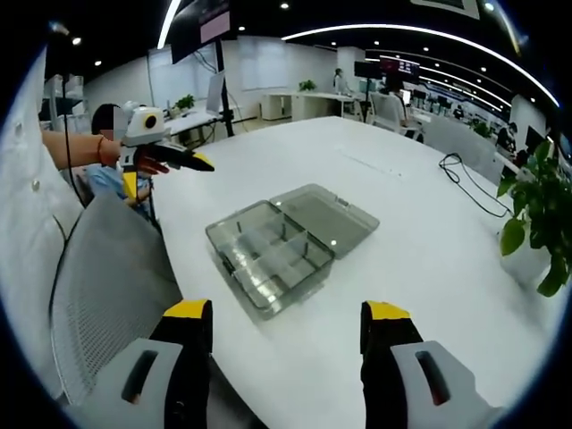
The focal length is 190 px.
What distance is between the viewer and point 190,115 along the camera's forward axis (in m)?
2.040

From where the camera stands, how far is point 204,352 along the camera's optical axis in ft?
0.308

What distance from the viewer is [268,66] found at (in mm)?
3917

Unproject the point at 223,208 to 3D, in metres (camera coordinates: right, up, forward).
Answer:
(-0.131, 0.021, 0.383)

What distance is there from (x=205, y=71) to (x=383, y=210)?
17.264 feet

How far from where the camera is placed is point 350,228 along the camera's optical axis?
0.952ft

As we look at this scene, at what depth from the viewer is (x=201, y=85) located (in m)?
3.530

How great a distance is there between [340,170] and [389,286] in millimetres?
355

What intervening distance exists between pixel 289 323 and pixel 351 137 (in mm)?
800

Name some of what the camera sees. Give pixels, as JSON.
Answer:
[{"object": "grey mesh chair", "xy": [112, 269]}, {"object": "box", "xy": [273, 251]}]

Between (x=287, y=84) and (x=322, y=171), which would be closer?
(x=322, y=171)

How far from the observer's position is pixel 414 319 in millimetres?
183

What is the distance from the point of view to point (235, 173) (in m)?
0.508

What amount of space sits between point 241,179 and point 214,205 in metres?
0.119

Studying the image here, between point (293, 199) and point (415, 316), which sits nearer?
point (415, 316)

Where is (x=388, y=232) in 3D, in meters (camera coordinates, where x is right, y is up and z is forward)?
(0.186, -0.026, 0.309)

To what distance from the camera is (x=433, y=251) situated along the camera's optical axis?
263 mm
